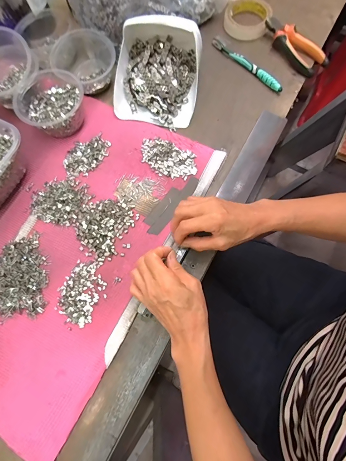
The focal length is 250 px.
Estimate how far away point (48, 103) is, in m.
0.429
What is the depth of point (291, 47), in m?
0.494
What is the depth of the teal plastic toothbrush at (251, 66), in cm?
50.5
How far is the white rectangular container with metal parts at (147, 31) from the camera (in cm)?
46.1
